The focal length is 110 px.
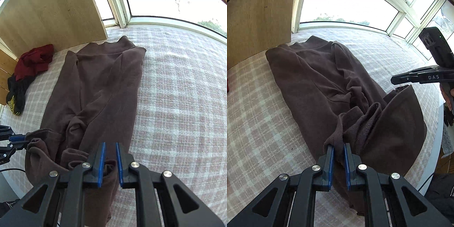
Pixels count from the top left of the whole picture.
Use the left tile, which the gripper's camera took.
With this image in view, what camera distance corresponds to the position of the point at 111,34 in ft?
0.996

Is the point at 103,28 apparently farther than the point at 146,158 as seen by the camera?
Yes

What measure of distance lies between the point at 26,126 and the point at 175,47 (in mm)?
532

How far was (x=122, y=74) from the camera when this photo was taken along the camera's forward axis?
194 millimetres

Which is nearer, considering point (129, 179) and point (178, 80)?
point (129, 179)

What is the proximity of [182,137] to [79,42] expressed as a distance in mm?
402

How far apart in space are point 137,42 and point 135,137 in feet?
0.865

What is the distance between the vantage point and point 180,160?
14.6 cm

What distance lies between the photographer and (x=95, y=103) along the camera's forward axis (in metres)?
0.199

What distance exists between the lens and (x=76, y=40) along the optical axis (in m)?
0.297

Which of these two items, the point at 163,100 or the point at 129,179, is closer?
the point at 129,179

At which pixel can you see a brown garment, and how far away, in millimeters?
(102, 87), 219 millimeters

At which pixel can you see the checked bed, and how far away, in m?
(188, 104), 0.172 m

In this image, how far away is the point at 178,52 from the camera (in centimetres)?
21.7

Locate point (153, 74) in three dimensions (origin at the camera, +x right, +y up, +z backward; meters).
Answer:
(0.087, 0.086, -0.213)

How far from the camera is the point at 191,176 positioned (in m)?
0.128

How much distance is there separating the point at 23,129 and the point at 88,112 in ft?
0.957

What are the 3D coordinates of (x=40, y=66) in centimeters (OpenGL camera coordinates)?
(-28.3, 18.7, -32.0)

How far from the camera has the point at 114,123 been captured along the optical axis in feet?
0.572
